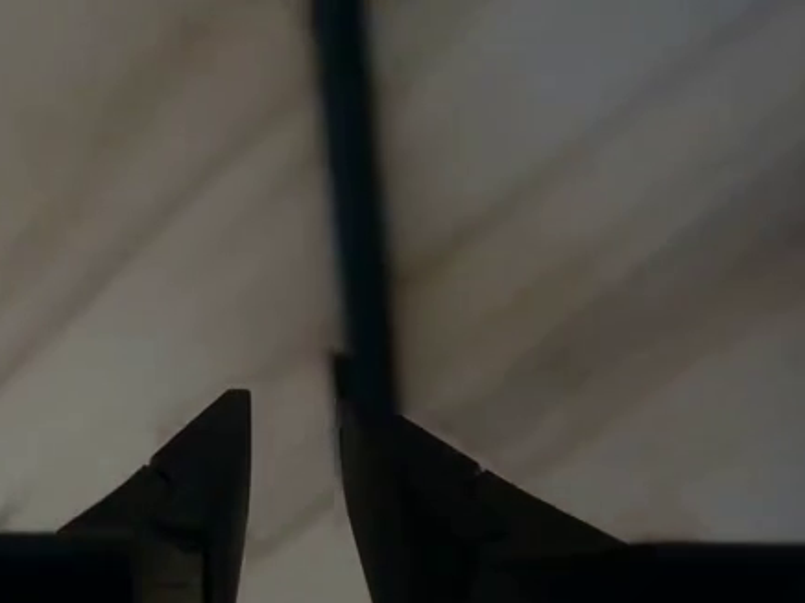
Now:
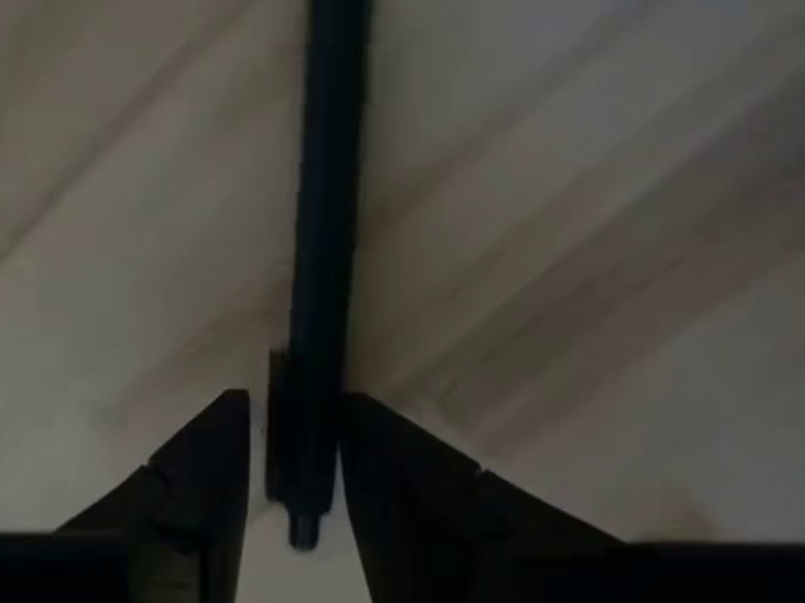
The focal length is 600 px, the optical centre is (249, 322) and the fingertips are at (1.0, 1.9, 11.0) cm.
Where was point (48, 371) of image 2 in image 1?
[128, 391]
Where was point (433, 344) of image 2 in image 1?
[465, 377]
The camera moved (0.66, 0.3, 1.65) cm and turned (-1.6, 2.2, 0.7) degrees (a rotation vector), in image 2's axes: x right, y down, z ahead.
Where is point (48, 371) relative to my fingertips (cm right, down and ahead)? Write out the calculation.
In image 1: (128, 391)
Lens distortion: small
Without the rotation = (128, 391) rotated by (1.6, -2.2, -0.7) degrees = (105, 376)
Disparity in x = 105 − 48 = 57 px
Pixels from centre = 105 − 249 = -144 px
Depth = (focal length × move right − pixels from centre × move ahead) ÷ disparity = (600 × 0.66 − (-144) × 1.65) ÷ 57 = (396 − (-237.6)) ÷ 57 = 633.6 ÷ 57 = 11.1 cm
Right of the camera = (x − centre x) × depth ÷ focal length = (48 − 249) × 11.1 ÷ 600 = -3.7 cm
Down from the camera = (y − centre y) × depth ÷ focal length = (371 − 322) × 11.1 ÷ 600 = 0.9 cm
Offset = (right, down, depth) − fingertips = (-3.7, 0.9, 11.1) − (1.0, 1.9, 11.0) = (-4.7, -1.0, 0.1) cm
Between the fingers? maybe
